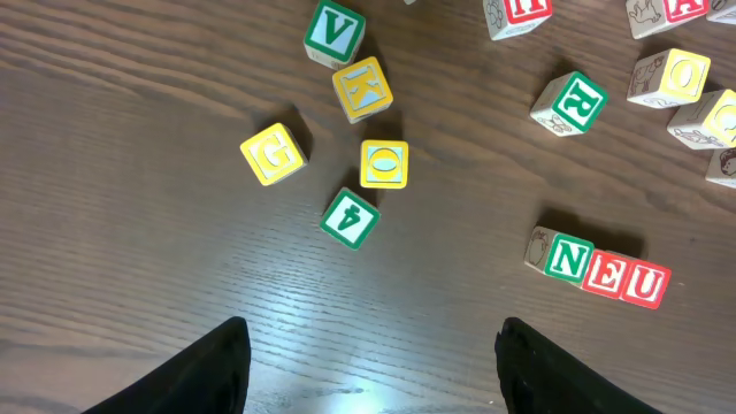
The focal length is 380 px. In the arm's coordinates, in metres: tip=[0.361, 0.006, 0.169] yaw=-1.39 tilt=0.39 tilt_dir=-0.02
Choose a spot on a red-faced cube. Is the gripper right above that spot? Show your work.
Red-faced cube: pixel (648, 282)
Spot straight below the gripper: (350, 242)
Error right in the picture ≈ 0.207 m
Error up in the picture ≈ -0.029 m
Picture right, in the arm's axes = (cos(yaw), sin(yaw)) = (cos(-1.39), sin(-1.39)) = (0.180, -0.984)
Picture up, in the arm's axes = (-sin(yaw), cos(yaw)) = (0.984, 0.180)
Move = error right × picture right + error up × picture up = 0.207 × (0.180, -0.984) + (-0.029) × (0.984, 0.180) = (0.009, -0.209) m
Target = tip + move = (0.361, 0.006) + (0.009, -0.209) = (0.370, -0.203) m
Distance to move = √(0.009² + (-0.209)²) = 0.209 m
Lined up (within 0.02 m)? 0.209 ≥ 0.02, so no
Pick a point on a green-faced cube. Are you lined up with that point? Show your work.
Green-faced cube: pixel (336, 32)
Spot straight below the gripper: (350, 242)
Error right in the picture ≈ -0.010 m
Error up in the picture ≈ 0.130 m
Picture right, in the arm's axes = (cos(yaw), sin(yaw)) = (cos(-1.39), sin(-1.39)) = (0.180, -0.984)
Picture up, in the arm's axes = (-sin(yaw), cos(yaw)) = (0.984, 0.180)
Move = error right × picture right + error up × picture up = -0.010 × (0.180, -0.984) + 0.130 × (0.984, 0.180) = (0.126, 0.033) m
Target = tip + move = (0.361, 0.006) + (0.126, 0.033) = (0.487, 0.039) m
Distance to move = √(0.126² + 0.033²) = 0.130 m
Lined up (within 0.02 m)? 0.130 ≥ 0.02, so no
